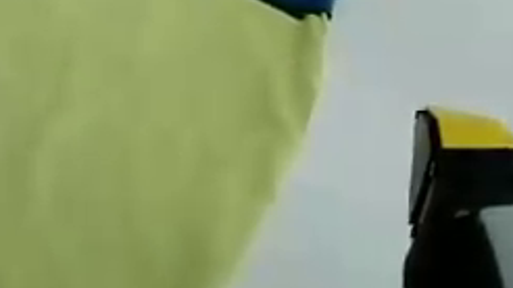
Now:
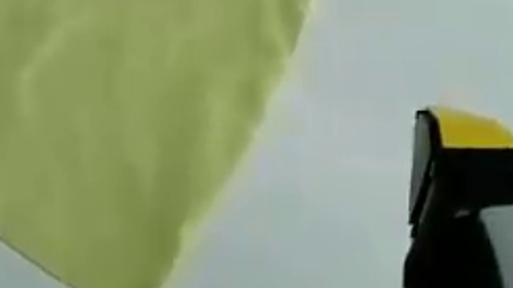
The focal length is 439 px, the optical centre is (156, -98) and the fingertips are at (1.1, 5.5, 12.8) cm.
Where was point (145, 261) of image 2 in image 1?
out of view
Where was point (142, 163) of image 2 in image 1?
[158, 243]
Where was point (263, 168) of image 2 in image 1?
[278, 237]
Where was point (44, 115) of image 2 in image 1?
[58, 198]
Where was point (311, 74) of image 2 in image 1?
[322, 144]
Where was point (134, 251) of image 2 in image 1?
out of view
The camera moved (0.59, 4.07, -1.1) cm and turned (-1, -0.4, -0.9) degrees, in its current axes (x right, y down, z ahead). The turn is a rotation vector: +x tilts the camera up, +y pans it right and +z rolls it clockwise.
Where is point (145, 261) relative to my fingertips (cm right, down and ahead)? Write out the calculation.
Match in image 1: out of view, so can't triangulate
Estimated depth ~ 14.8 cm
Right of the camera ~ -0.5 cm
Down from the camera ~ 16.0 cm
Offset = (right, down, depth) - fingertips = (-0.5, 16.0, 14.8) - (1.1, 5.5, 12.8) = (-1.6, 10.5, 2.0) cm
Would the fingertips close on that exact spot? no
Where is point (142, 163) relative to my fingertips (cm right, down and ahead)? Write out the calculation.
Match in image 1: (158, 243)
Lens distortion: too large to triangulate
Estimated depth ~ 18.2 cm
Right of the camera ~ -0.7 cm
Down from the camera ~ 12.4 cm
Offset = (right, down, depth) - fingertips = (-0.7, 12.4, 18.2) - (1.1, 5.5, 12.8) = (-1.8, 6.9, 5.4) cm
Would the fingertips close on that exact spot? no
